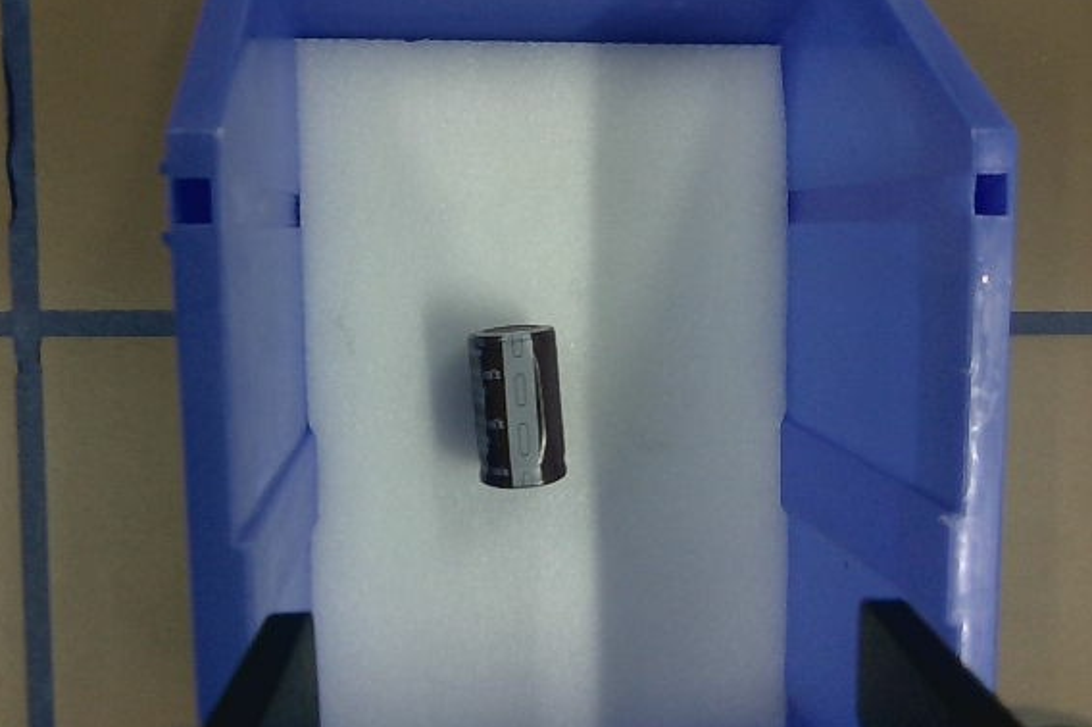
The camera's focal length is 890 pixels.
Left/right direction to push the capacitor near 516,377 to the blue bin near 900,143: right.
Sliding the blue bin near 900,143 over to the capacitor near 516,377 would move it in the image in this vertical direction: down.
